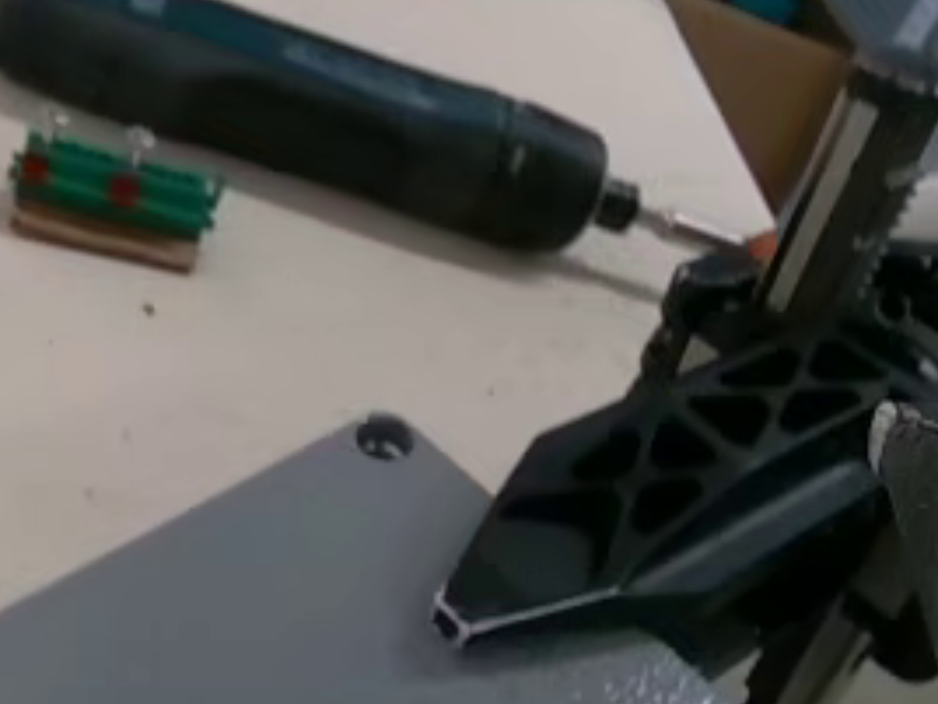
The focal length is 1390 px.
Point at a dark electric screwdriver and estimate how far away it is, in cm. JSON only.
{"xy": [120, 43], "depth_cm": 34.6}
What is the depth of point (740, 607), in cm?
16.8
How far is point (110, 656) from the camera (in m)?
0.149
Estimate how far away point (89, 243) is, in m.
0.310
